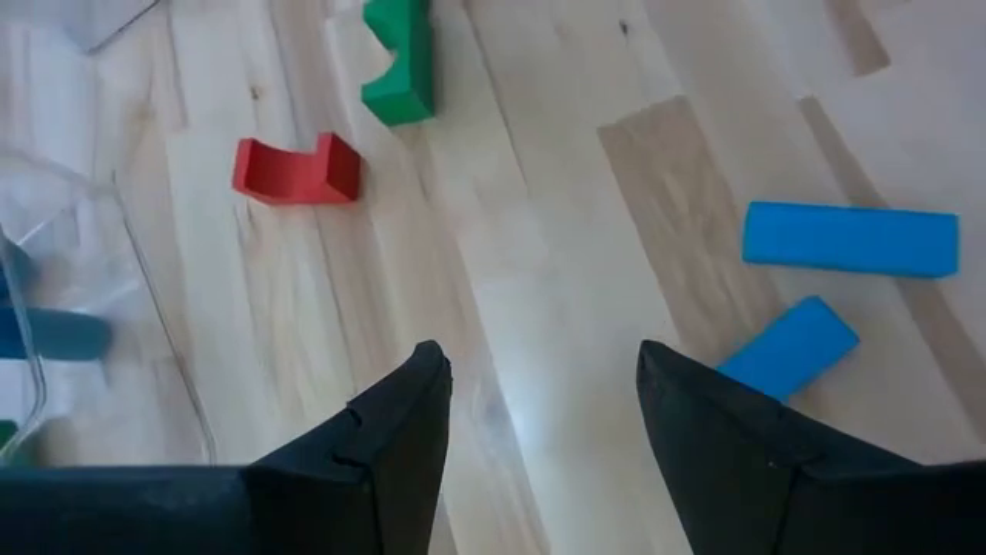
tool-frame planar gripper move to the red arch block at (285, 178) ... 13.3cm to the left; 1.4cm up
tool-frame planar gripper move to the green block at (398, 94) ... 6.3cm to the left; 5.9cm up
tool-frame planar gripper move to the blue block at (854, 239) ... 13.6cm to the right; 0.3cm up
the blue block at (854, 239) forward separation from fingertips along the gripper's pointing direction ... 10.0cm
